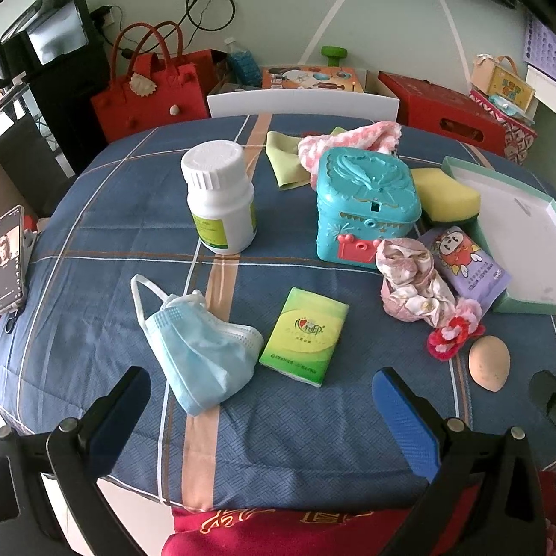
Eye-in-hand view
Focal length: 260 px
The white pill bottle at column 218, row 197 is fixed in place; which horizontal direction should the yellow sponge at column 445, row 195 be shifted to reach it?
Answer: Left.
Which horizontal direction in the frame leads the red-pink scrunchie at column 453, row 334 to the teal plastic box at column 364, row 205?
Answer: Left.
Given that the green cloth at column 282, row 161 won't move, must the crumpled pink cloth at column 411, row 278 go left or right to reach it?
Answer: Left.
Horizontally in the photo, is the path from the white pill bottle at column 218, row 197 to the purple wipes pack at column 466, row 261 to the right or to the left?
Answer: Right.
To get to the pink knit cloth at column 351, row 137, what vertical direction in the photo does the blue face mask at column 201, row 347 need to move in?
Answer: Up.
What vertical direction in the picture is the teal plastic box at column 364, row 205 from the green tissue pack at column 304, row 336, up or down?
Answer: Up.
